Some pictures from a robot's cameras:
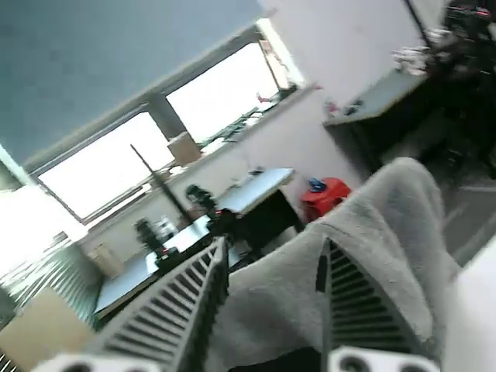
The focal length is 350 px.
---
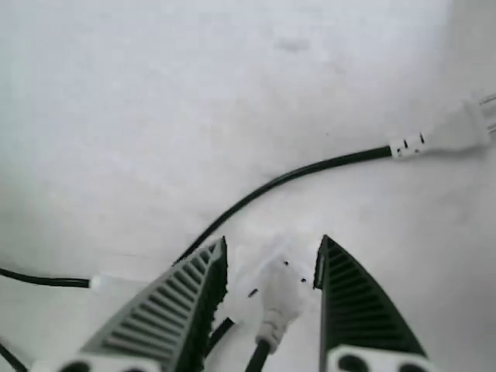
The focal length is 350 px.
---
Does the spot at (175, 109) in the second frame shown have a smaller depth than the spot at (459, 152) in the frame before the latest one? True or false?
true

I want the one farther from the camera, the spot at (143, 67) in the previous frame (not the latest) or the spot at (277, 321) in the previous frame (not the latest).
the spot at (143, 67) in the previous frame (not the latest)

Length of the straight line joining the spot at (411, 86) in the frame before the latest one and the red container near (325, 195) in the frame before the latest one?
0.81 m

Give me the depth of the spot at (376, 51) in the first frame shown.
2.51 m

